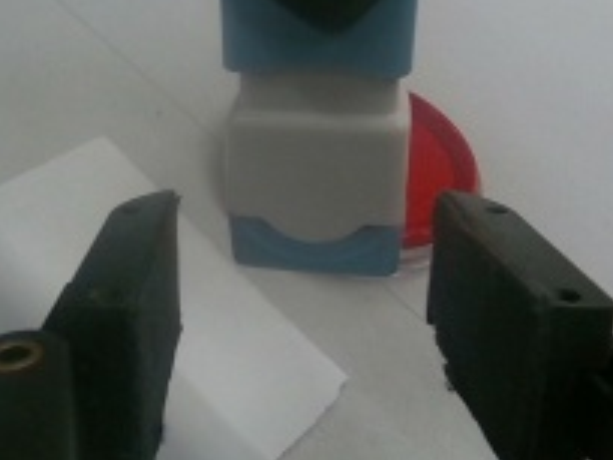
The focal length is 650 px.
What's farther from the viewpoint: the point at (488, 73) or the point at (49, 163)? The point at (488, 73)
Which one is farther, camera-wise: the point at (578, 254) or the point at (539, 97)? The point at (539, 97)
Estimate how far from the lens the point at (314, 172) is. 14.3 centimetres
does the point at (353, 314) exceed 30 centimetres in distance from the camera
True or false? False
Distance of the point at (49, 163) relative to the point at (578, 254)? 16.5 centimetres
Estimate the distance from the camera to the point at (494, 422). 8.8 centimetres
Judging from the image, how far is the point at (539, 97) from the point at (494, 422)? 21.0 centimetres
